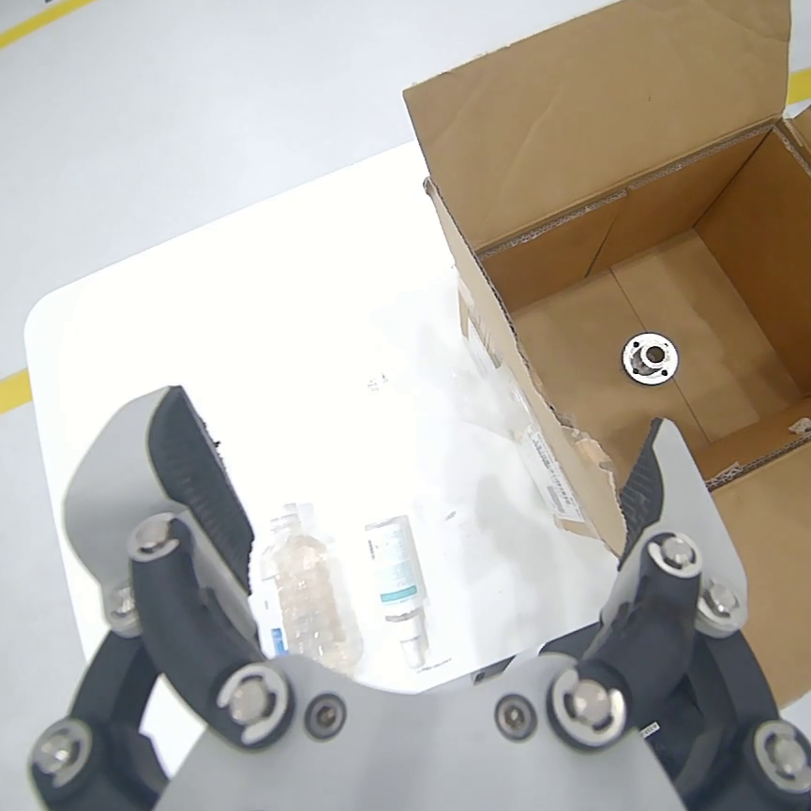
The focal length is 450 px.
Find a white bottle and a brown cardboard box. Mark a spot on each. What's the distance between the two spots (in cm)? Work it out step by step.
White bottle: at (390, 539), depth ≈ 43.8 cm
Brown cardboard box: at (619, 178), depth ≈ 35.1 cm
Offset across the image ≈ 36.4 cm
Depth offset = 43.8 - 35.1 = 8.7 cm
Straight-line distance = √(offset across the image² + depth offset²) = √(36.4² + 8.7²) = 37.4 cm
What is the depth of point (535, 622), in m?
0.445
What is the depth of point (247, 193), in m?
1.183
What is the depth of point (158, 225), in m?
1.175
